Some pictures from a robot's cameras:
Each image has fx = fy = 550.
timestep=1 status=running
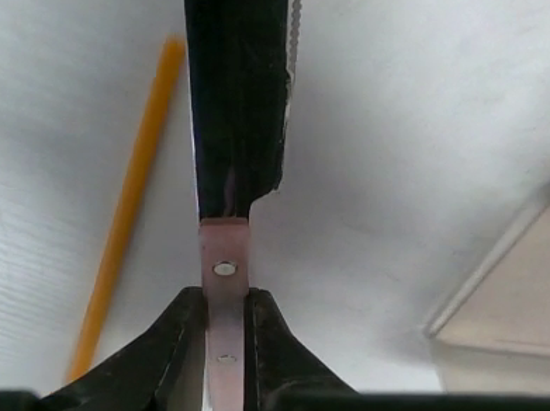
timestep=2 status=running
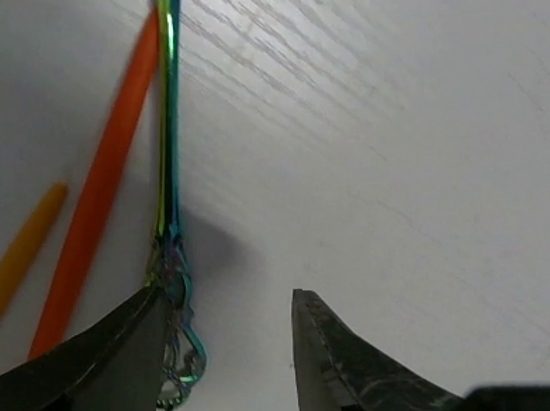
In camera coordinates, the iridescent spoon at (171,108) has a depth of 14.6 centimeters.
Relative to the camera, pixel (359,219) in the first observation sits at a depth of 14.5 centimeters.
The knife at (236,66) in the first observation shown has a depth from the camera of 9.9 centimeters.
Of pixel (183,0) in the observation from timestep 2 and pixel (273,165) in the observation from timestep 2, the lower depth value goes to pixel (183,0) in the observation from timestep 2.
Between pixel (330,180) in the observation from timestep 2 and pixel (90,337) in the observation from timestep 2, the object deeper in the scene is pixel (330,180) in the observation from timestep 2.
